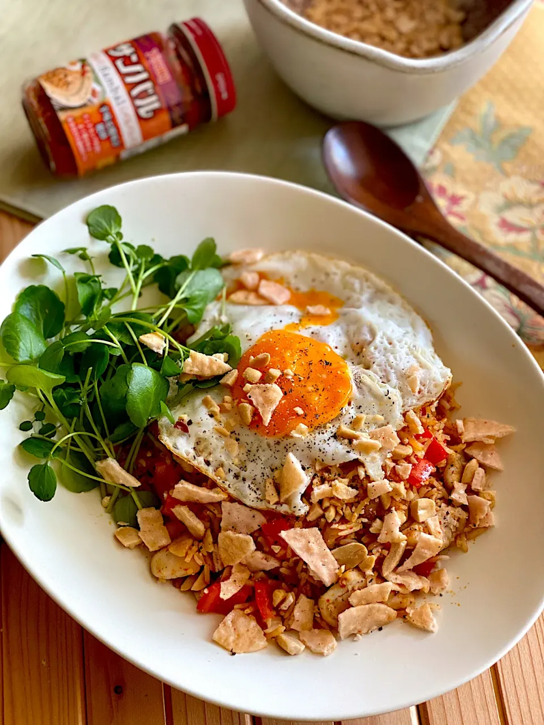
the jar metal lid at x=211, y=65 depth (from camera) = 483 mm
the egg yolk at x=304, y=385 z-depth = 407 mm
farther from camera (the diced red bell pepper at x=220, y=603 vs the glass jar at x=128, y=98) = the glass jar
depth order the fried egg at x=312, y=377 vs point x=12, y=51 - farther = point x=12, y=51
estimated 3D distance, the jar metal lid at x=211, y=65 to the diced red bell pepper at x=220, y=603 = 250 mm
distance from camera to point x=188, y=292 = 432 mm
